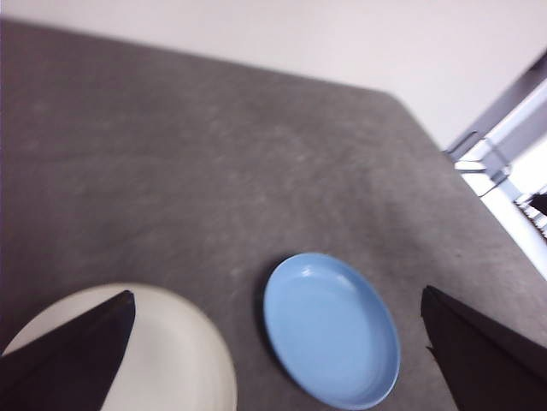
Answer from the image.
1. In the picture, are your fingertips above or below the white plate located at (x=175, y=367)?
Above.
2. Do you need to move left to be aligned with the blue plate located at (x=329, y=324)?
No.
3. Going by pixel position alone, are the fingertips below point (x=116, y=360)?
No.
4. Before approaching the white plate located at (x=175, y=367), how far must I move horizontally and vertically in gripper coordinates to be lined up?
4.1 in left, 8.5 in down.
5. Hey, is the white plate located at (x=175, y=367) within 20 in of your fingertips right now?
Yes.
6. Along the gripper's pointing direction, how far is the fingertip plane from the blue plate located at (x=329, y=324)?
12.5 in.
